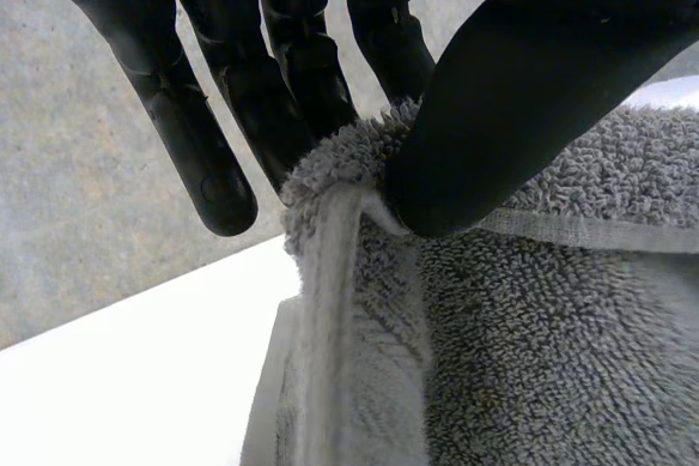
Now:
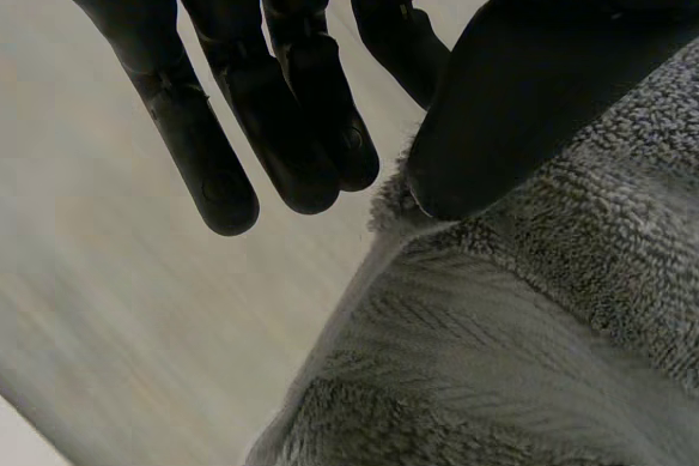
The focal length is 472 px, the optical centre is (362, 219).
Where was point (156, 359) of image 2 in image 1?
out of view
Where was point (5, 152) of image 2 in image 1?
out of view
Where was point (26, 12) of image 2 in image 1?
out of view
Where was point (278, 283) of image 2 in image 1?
[84, 96]
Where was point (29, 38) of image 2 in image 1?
out of view
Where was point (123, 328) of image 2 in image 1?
out of view
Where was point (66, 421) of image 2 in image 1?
out of view
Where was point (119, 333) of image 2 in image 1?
out of view
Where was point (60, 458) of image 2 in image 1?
out of view
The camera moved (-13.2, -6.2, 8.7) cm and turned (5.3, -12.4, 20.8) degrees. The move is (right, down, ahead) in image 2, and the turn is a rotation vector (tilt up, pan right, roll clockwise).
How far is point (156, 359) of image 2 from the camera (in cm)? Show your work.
In image 1: out of view, so can't triangulate
Estimated depth: about 52.3 cm
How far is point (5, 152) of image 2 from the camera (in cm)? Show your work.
In image 1: out of view, so can't triangulate
Estimated depth: about 50.6 cm
